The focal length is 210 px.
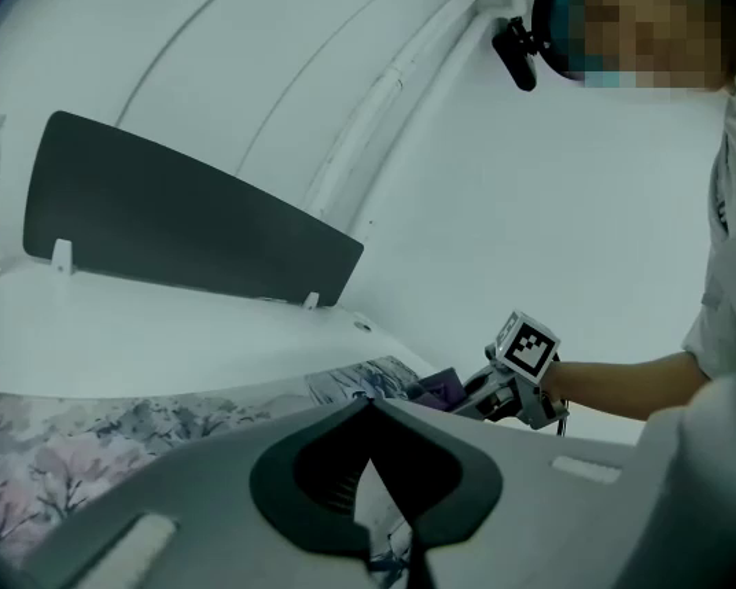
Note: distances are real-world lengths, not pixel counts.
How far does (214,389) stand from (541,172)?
3.383ft

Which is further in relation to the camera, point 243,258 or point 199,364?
point 243,258

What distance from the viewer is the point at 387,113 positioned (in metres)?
0.609

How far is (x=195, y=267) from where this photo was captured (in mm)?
349

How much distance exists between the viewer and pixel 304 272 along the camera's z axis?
55.6 centimetres

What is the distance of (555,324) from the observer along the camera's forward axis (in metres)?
0.514

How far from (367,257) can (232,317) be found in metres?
0.590

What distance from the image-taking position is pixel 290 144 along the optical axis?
1.553 feet

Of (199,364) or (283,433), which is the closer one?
(283,433)

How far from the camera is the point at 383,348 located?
630mm

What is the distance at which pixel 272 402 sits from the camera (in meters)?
0.241

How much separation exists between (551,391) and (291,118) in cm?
78.4

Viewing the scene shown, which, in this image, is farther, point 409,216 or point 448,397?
point 409,216

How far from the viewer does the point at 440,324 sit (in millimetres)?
697

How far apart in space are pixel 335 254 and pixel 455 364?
537mm

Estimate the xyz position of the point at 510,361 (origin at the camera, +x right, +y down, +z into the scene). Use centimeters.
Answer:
(17.7, 8.3, 22.1)

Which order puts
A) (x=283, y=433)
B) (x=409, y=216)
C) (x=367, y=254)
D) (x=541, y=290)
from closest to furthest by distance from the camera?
(x=283, y=433) → (x=541, y=290) → (x=409, y=216) → (x=367, y=254)

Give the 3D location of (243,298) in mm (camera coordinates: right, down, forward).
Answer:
(-309, 9, 469)

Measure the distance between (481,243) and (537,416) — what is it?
0.569m

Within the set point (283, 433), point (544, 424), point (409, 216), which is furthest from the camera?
point (409, 216)

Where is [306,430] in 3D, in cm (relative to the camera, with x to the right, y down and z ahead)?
(-2.3, 5.1, 6.8)

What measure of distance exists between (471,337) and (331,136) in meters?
0.779

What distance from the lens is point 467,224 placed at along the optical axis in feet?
2.182
